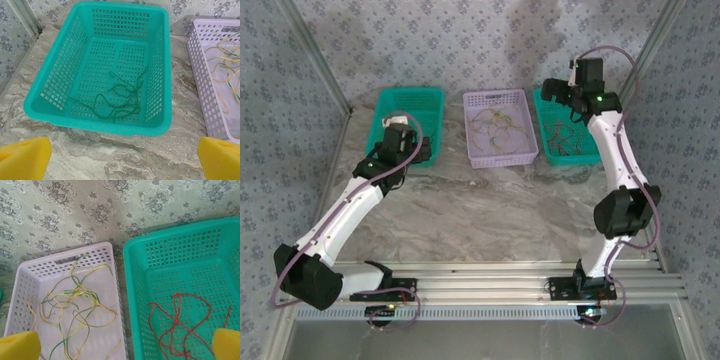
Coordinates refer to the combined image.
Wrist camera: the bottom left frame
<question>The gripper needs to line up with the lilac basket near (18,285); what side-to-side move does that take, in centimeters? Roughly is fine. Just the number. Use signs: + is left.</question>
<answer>+26</answer>
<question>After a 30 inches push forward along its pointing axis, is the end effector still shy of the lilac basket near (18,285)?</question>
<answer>No</answer>
